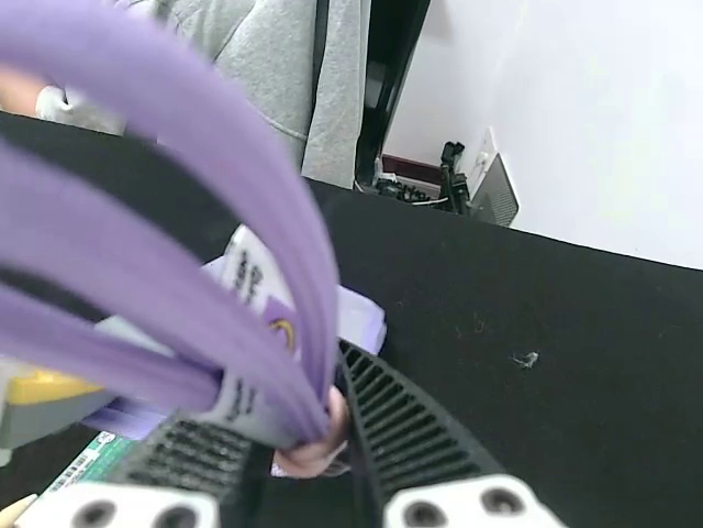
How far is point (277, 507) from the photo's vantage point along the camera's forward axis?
0.27 metres

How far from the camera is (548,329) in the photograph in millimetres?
426

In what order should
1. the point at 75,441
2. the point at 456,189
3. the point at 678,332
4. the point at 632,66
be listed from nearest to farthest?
the point at 75,441
the point at 678,332
the point at 632,66
the point at 456,189

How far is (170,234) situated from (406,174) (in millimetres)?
1773

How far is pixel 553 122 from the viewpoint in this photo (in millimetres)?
1264

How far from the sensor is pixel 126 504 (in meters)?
0.07

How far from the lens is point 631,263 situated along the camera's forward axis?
1.728ft

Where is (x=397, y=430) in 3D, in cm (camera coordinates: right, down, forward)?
(0.7, 3.1, 9.3)

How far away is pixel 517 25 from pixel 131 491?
1.84 meters

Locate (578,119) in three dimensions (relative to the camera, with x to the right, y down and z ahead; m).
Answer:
(0.500, -0.334, 1.148)

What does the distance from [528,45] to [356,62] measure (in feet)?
3.79

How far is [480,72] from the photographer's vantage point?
1.78 metres

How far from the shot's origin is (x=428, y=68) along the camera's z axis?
6.074 ft

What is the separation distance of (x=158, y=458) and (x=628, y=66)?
3.782ft

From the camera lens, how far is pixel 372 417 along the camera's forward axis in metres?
0.10

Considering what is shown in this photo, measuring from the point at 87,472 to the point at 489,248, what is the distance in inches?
14.89

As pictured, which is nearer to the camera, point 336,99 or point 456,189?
point 336,99

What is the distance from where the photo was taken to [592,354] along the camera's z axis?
1.364ft

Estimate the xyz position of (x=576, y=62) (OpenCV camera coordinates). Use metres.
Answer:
(0.519, -0.489, 1.204)

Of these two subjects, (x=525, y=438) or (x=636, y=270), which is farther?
(x=636, y=270)

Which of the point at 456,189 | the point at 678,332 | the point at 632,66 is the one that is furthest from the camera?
the point at 456,189

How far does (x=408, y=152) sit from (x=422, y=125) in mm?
135

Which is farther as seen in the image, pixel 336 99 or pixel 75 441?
pixel 336 99
